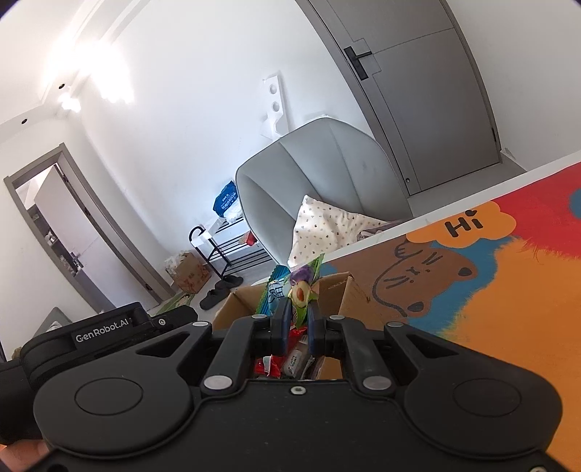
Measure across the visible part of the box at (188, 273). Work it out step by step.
Real size ≈ 30.5 cm
Edges: (178, 264), (203, 286)
Apparent size = √((203 − 178)² + (286 − 264)²) = 33 px
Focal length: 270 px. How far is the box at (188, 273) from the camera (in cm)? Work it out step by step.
Depth = focal length × real size ÷ apparent size = 270 × 30.5 ÷ 33 = 249.5 cm
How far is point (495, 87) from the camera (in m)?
1.09
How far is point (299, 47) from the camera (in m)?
1.35
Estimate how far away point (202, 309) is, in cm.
204.4
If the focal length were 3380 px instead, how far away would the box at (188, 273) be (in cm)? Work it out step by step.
Depth = focal length × real size ÷ apparent size = 3380 × 30.5 ÷ 33 = 3123.9 cm
